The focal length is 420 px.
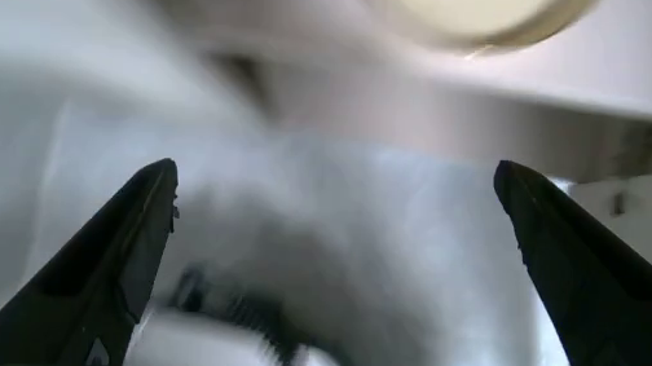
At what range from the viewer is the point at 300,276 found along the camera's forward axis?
688 mm

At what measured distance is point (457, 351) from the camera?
655 millimetres

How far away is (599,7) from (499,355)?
540mm

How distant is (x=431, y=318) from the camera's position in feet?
2.172

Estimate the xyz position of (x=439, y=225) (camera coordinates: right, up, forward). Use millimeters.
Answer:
(175, -66, 670)

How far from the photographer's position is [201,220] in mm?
709

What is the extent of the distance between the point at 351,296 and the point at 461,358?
0.188 meters

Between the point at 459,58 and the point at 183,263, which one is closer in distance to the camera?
the point at 459,58

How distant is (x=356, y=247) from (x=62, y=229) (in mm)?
521

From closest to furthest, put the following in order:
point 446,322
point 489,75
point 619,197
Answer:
point 489,75 → point 619,197 → point 446,322

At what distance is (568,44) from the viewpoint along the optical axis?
26.2 centimetres

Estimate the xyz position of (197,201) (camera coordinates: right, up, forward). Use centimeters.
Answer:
(-21.9, -3.0, 71.1)

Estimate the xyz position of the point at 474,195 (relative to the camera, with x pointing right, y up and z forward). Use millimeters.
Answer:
(227, -20, 668)

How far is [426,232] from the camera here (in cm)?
67.2

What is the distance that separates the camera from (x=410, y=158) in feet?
2.239

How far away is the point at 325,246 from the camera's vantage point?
0.687 meters

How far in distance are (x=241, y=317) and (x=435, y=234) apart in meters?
0.341

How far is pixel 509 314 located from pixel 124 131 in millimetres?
696

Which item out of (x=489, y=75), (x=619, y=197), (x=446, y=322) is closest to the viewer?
(x=489, y=75)

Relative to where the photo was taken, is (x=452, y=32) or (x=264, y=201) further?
(x=264, y=201)

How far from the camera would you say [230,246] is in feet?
2.303

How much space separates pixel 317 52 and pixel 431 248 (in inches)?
18.28
